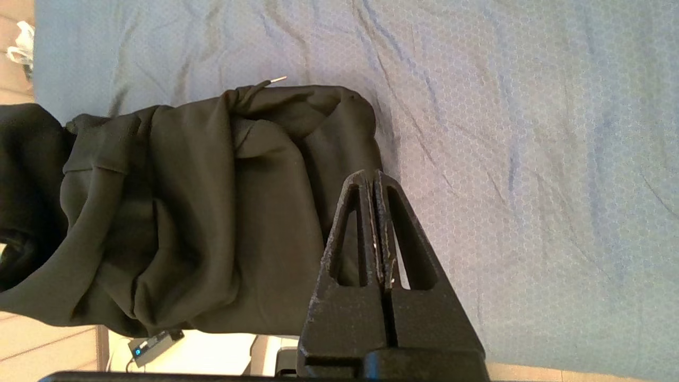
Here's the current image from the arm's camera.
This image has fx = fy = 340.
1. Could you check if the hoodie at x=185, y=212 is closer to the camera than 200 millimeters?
nope
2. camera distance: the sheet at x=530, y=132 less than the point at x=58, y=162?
yep
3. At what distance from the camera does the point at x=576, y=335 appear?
314 millimeters
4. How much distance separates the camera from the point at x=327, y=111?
363 millimeters
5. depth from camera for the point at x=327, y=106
361 millimeters
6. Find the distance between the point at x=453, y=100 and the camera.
347 millimeters
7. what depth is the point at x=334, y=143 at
353 millimeters
